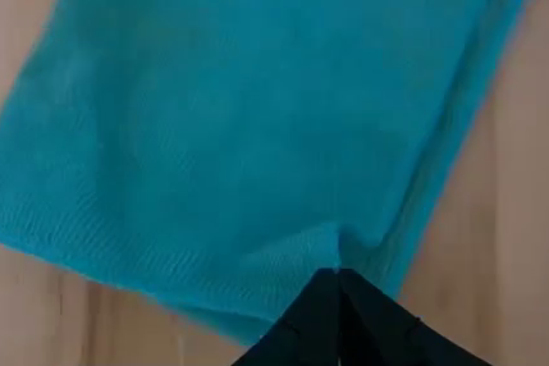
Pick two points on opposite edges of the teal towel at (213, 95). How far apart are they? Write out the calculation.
Actual size: about 14.7 cm
Opposite edges: (48, 28), (440, 187)
Size in the image = sqrt((440 - 48)^2 + (187 - 28)^2) = 423 px
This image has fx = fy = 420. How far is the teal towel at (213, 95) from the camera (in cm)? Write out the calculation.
Distance = focal length * actual size / size in the image = 420 * 14.7 / 423 = 14.6 cm
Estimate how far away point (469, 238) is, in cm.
13.5
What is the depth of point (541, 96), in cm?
13.7
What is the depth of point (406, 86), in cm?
13.9
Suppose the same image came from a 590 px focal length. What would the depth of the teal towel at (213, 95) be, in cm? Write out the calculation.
Distance = focal length * actual size / size in the image = 590 * 14.7 / 423 = 20.5 cm
